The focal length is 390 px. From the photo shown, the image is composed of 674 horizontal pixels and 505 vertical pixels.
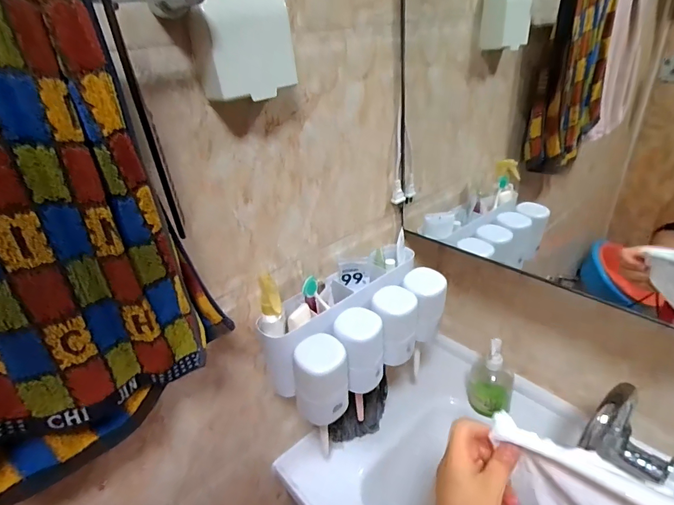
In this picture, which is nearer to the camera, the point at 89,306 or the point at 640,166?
the point at 89,306

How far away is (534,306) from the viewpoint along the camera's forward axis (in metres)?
0.718

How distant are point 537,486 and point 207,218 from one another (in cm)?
45.6

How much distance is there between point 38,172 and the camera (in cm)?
28.5

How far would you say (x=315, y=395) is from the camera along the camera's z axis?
0.515 metres

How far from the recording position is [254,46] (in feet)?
1.277

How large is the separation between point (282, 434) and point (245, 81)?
0.577 m

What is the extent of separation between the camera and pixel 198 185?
44.0cm

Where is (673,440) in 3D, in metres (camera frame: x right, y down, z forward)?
(0.523, 0.293, 0.606)

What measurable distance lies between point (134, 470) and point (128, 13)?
1.708ft

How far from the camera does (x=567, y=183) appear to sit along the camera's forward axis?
3.775 ft

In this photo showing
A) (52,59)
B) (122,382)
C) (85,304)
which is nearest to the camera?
(52,59)

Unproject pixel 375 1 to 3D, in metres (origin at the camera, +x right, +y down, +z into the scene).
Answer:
(0.050, -0.327, 0.508)

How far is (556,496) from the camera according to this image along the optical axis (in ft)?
1.255

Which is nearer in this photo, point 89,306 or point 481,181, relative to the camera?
point 89,306

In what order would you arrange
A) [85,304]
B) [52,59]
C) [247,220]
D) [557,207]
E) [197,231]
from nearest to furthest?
1. [52,59]
2. [85,304]
3. [197,231]
4. [247,220]
5. [557,207]

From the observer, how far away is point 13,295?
0.294 meters

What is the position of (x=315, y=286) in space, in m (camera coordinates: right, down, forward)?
(-0.030, 0.047, 0.544)

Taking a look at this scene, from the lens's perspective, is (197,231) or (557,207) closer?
(197,231)

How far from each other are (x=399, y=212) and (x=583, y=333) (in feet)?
1.226

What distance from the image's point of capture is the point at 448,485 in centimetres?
37.4

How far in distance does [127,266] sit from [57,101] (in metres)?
0.146

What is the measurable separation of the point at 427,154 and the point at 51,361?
0.601m
